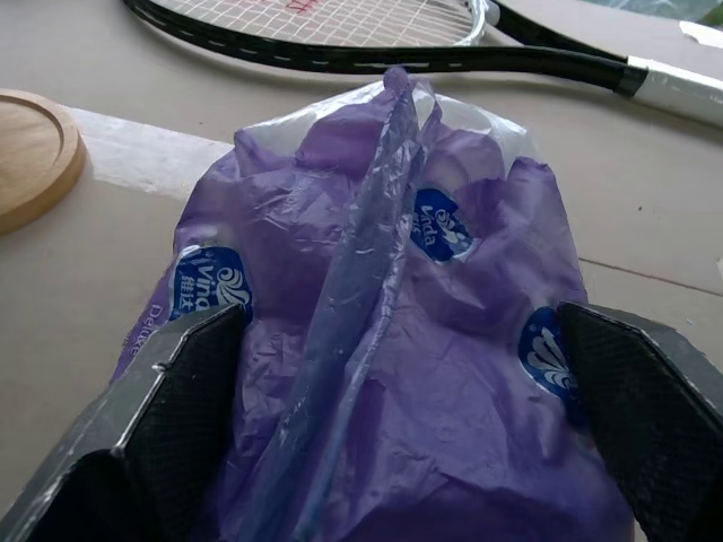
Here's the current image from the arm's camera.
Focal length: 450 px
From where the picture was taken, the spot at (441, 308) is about 4 inches away.
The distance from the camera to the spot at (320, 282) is 3 inches.
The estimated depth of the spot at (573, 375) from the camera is 4 inches.
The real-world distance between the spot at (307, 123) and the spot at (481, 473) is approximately 3 inches.
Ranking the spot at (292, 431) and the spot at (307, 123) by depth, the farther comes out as the spot at (307, 123).
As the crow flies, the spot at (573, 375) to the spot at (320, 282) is 2 inches.
